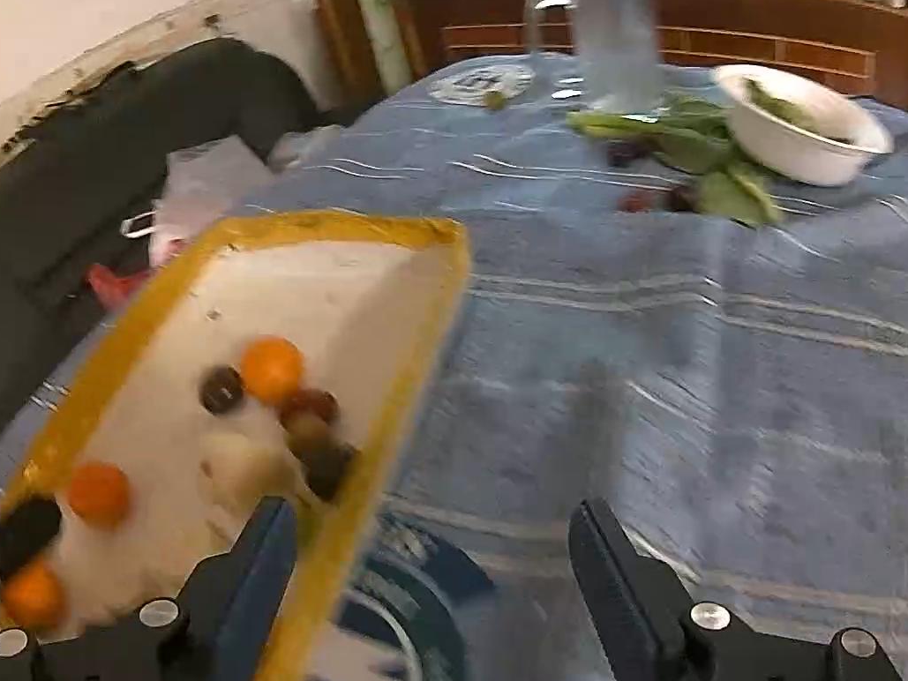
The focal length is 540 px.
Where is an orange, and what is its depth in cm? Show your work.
Position in the image: (269, 367)
Edges: (247, 392), (294, 346)
Size in the image = √((294 − 247)² + (392 − 346)²) = 66 px
Physical size ≈ 3.5 cm
Distance from the camera = focal length × physical size ÷ size in the image = 540 × 3.5 ÷ 66 = 28.6 cm
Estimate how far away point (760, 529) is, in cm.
17.4
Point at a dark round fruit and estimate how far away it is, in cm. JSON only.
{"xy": [318, 403], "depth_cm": 25.2}
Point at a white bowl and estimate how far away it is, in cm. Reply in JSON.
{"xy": [793, 153], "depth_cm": 29.8}
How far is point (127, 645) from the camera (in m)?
0.064
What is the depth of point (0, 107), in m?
0.812
